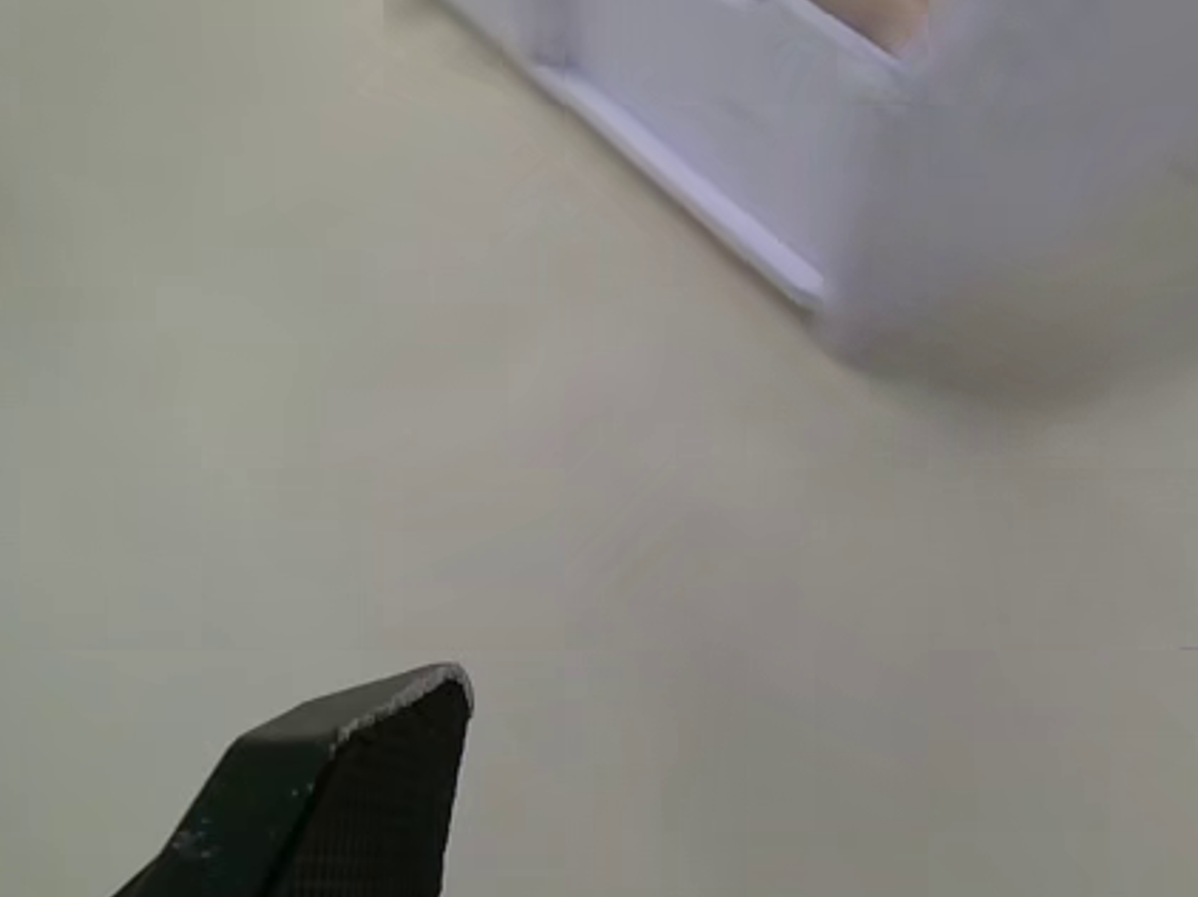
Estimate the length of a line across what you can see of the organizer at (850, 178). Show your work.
Actual size ≈ 7.1 cm
Opposite edges: (850, 1), (850, 353)
Size in pixels = 353 - 1 = 352 px
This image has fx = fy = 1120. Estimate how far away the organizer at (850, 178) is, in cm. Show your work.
Depth = focal length × actual size / size in pixels = 1120 × 7.1 / 352 = 22.6 cm
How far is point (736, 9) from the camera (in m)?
0.216
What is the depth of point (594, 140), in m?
0.282
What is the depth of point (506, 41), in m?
0.284
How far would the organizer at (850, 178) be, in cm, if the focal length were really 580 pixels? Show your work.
Depth = focal length × actual size / size in pixels = 580 × 7.1 / 352 = 11.7 cm
